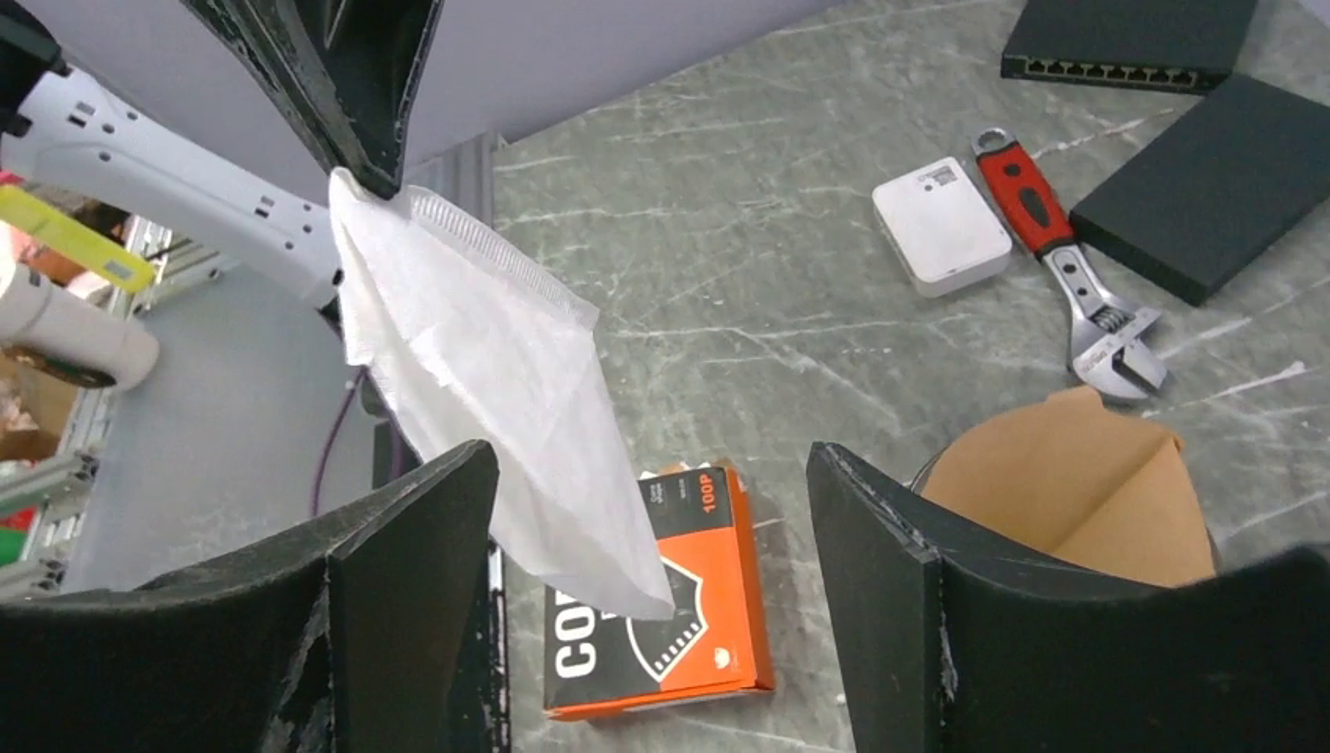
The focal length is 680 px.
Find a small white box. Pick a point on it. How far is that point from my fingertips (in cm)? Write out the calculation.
Where the fingertips would meet: pixel (650, 459), depth ≈ 14.9 cm
Small white box: pixel (944, 226), depth ≈ 50.5 cm
Forward = object depth - fingertip depth = 50.5 - 14.9 = 35.6 cm
Right of the fingertips ≈ 20.5 cm
Down from the fingertips ≈ -12.8 cm
Straight-line distance = √(forward² + right² + down²) = √(35.6² + 20.5² + (-12.8)²) = 43.0 cm
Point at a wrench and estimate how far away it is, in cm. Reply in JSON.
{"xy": [1115, 364], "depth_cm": 42.8}
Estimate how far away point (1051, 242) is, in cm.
47.9
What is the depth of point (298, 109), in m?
0.161
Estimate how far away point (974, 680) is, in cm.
6.8
